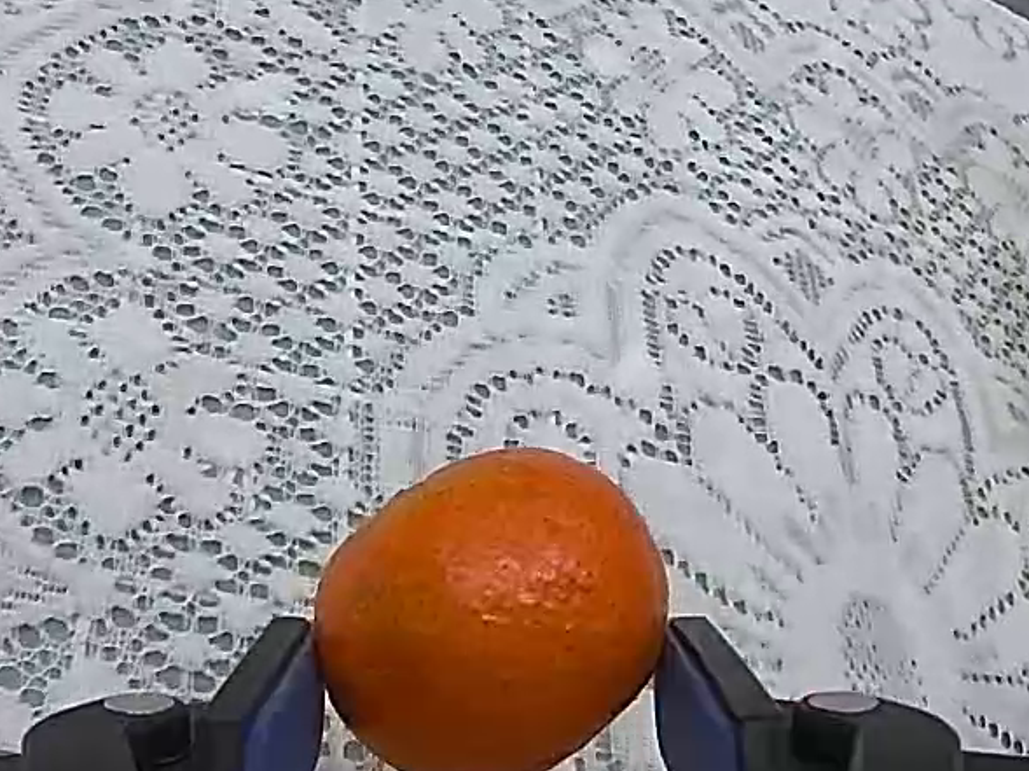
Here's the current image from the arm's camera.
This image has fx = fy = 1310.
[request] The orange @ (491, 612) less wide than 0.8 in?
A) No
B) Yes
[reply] A
